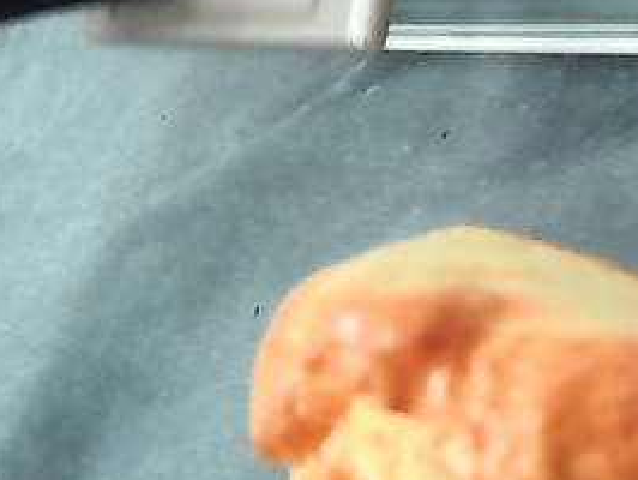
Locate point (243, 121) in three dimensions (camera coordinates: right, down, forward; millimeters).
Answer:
(-39, -64, 605)

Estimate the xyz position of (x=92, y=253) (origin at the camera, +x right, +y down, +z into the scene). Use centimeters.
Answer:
(-12.6, 0.8, 64.5)

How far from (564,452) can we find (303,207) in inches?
18.35

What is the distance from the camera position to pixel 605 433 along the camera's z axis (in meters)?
0.076

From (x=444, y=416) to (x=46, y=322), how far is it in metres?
0.588

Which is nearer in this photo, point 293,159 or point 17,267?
point 293,159

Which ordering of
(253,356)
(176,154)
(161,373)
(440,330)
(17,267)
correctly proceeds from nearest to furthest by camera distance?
(440,330), (253,356), (161,373), (176,154), (17,267)

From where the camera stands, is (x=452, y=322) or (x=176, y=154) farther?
(x=176, y=154)

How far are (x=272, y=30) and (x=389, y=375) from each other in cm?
26.1

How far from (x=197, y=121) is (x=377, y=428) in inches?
22.15

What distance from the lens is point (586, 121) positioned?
1.453 feet

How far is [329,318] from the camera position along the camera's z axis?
0.285ft

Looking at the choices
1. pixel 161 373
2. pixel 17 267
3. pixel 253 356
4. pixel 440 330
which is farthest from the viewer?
pixel 17 267

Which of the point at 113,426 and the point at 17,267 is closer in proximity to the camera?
the point at 113,426

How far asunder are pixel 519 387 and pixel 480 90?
42.7 centimetres

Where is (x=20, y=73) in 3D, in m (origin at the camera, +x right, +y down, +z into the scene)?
(-0.201, -0.113, 0.803)

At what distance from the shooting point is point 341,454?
0.084 meters

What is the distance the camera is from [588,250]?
41.3 cm

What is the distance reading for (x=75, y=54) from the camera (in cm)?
76.4

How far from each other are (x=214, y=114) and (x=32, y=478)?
0.218 meters

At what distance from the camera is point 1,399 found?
25.22 inches

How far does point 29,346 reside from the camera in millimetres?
645

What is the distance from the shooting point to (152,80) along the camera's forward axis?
0.687m
